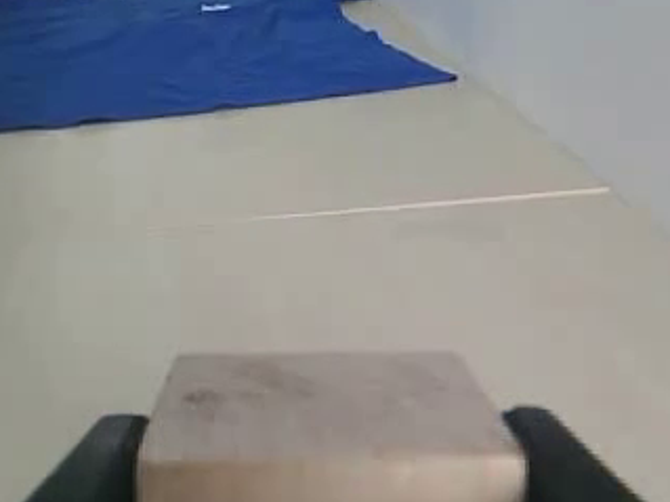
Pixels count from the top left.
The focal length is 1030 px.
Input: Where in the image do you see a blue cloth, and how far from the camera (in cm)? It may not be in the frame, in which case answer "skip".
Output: [158, 51], 118.9 cm
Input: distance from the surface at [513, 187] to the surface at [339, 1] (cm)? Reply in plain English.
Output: approx 64.3 cm
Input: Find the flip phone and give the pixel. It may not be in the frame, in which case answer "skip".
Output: skip
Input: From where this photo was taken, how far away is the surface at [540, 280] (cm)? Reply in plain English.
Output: 69.4 cm or so.
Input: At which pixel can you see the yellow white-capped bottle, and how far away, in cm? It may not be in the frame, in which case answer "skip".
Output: skip
